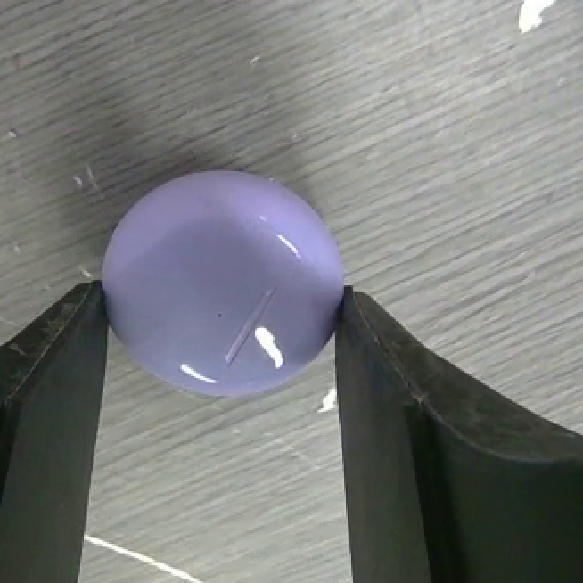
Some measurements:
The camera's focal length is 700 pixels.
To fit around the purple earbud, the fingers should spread 1.8 in.
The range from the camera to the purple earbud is 5.2 in.
